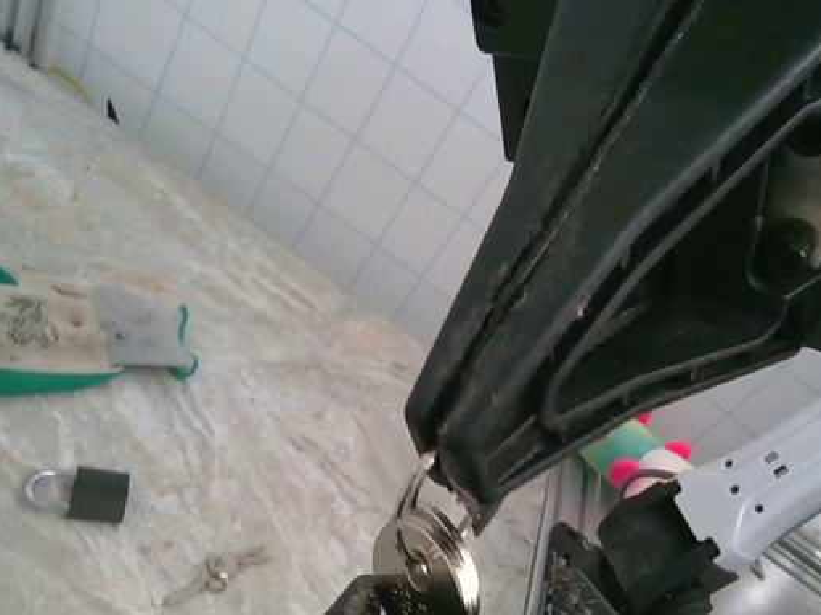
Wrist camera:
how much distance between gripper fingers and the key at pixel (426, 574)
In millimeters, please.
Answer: 19
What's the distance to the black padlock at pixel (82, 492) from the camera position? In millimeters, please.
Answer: 350
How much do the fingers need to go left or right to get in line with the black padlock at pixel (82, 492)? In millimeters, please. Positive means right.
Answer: -213
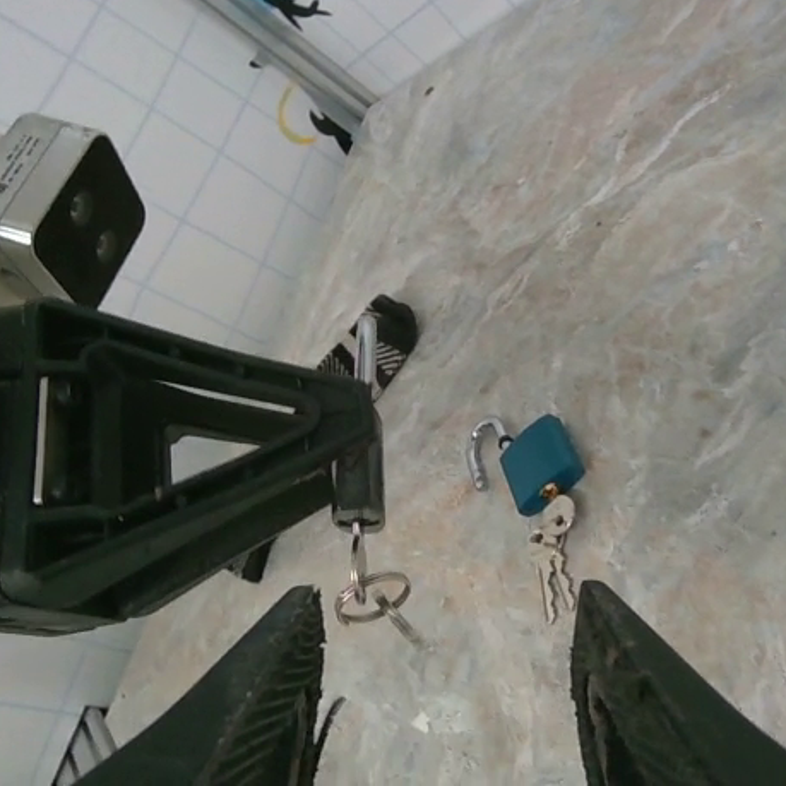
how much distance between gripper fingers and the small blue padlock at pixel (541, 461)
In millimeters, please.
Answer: 221
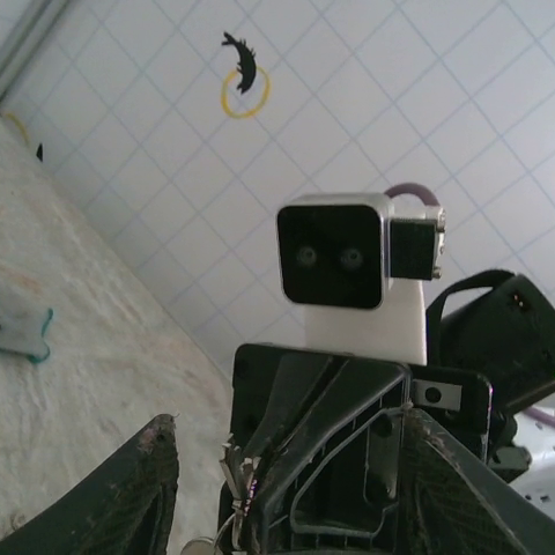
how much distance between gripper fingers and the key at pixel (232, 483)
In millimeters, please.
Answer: 23
